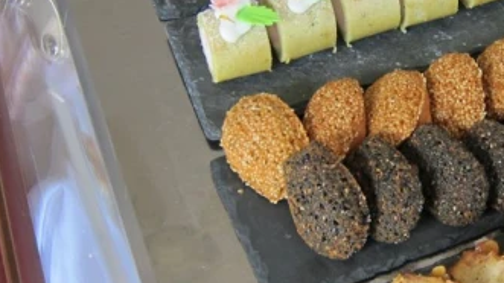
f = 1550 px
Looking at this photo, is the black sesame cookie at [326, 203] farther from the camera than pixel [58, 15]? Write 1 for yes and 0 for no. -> 1
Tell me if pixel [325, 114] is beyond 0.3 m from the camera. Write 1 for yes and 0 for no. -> 1
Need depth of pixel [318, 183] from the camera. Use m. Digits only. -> 0.675
